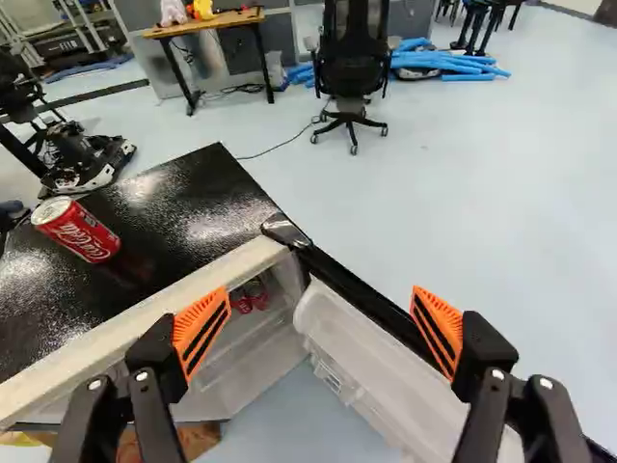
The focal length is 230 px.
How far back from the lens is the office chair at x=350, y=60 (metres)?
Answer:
Somewhere near 1.557 m.
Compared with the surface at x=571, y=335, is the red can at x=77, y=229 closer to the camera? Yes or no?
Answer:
yes
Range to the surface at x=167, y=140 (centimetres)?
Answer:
It's roughly 215.7 cm from the lens.
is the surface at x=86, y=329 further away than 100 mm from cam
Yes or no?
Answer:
yes
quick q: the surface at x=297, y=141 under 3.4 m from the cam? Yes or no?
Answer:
yes
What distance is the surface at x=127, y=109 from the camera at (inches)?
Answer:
The camera is 103.9 in from the surface at x=127, y=109.
